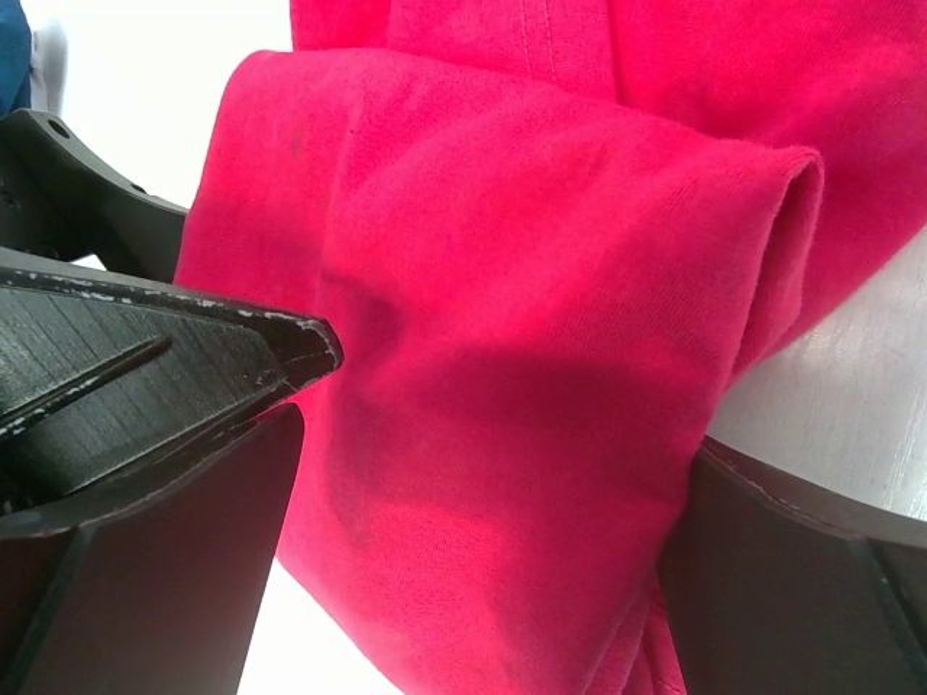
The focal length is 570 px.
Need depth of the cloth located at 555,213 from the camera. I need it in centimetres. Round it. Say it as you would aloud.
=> Twelve centimetres
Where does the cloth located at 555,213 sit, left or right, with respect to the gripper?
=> Right
